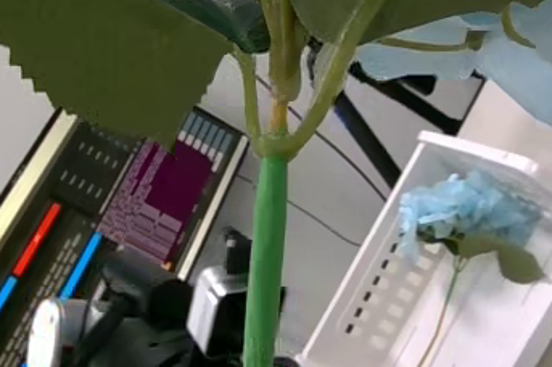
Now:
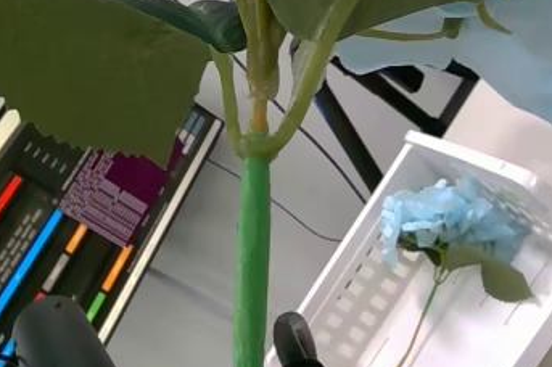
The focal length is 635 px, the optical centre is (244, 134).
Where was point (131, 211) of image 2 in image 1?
[169, 231]
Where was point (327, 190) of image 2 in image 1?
[356, 197]
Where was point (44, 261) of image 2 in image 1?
[86, 283]
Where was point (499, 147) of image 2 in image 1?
[506, 142]
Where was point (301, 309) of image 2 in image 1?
[330, 308]
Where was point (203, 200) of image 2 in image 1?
[235, 215]
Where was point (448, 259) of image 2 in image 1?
[465, 248]
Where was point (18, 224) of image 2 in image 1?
[59, 249]
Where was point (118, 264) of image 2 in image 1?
hidden
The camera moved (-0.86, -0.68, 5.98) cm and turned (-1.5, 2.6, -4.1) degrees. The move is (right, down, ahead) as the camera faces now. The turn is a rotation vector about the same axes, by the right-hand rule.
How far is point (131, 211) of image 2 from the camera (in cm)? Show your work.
In image 1: (169, 231)
Lens distortion: small
Without the rotation = (169, 231) rotated by (1.5, -2.6, 4.1) degrees = (134, 208)
Disparity in x = 134 - 131 = 3 px, too small to triangulate
Depth ≈ 195.6 cm
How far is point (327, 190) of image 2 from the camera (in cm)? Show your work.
In image 1: (356, 197)
Lens distortion: small
Without the rotation = (356, 197) rotated by (1.5, -2.6, 4.1) degrees = (322, 187)
Disparity in x = 322 - 327 = -5 px, too small to triangulate
Depth ≈ 232.4 cm
